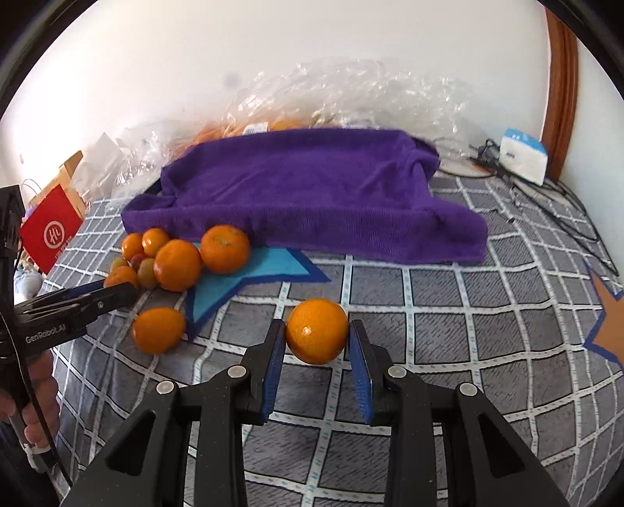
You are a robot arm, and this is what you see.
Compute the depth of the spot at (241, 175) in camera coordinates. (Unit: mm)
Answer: 289 mm
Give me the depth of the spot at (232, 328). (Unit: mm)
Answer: 150 mm
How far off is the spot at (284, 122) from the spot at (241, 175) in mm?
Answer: 156 mm
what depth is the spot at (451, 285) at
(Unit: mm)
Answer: 153 mm
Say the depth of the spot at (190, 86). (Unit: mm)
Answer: 390 mm
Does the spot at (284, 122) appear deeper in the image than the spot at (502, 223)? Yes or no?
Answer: yes
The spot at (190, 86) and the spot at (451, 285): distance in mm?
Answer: 635 mm
